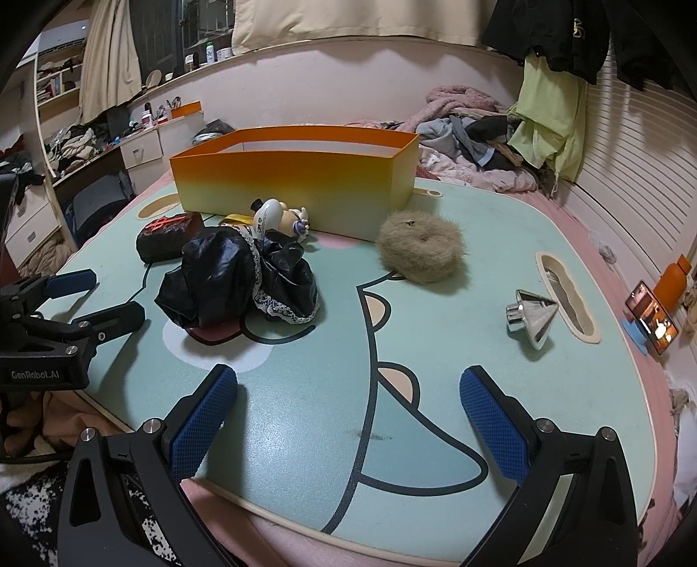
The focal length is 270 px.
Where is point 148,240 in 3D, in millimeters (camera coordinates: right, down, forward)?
(-162, -42, 174)

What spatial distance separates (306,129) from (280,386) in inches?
10.99

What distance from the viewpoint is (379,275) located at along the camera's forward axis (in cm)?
17.2

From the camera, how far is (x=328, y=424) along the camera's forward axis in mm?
101

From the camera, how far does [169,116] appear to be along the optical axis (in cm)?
102.6

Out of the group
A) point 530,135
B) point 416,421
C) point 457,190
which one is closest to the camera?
point 416,421

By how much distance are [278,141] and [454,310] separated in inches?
11.02

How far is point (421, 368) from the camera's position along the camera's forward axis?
12.1 cm

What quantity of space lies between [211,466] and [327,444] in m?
0.05

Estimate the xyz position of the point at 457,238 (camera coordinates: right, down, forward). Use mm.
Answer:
(70, -34, 158)

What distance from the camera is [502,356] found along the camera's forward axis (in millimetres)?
122

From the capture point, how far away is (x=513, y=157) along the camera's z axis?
2.421 feet

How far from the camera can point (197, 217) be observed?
193mm

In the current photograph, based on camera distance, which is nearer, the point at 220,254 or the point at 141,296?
the point at 220,254

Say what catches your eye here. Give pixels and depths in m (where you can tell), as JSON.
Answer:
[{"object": "white duck figurine", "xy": [279, 217], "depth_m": 0.178}, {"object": "crumpled black lace-trimmed fabric", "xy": [239, 279]}]

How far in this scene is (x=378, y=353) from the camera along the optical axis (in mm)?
127

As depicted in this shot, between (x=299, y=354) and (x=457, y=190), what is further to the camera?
(x=457, y=190)

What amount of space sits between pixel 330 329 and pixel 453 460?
8.8 cm
